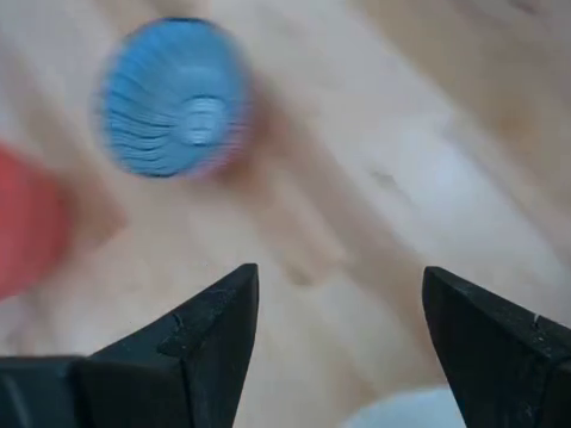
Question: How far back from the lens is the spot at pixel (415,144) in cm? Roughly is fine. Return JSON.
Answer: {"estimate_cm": 27}

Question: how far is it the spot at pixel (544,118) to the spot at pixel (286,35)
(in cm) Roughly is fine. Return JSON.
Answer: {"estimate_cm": 21}

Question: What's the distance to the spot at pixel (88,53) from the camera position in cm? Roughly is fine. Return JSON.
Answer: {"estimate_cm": 39}

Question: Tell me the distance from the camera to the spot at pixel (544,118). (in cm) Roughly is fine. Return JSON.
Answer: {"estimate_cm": 25}

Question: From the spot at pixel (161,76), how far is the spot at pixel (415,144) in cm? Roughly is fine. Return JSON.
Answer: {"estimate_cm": 21}

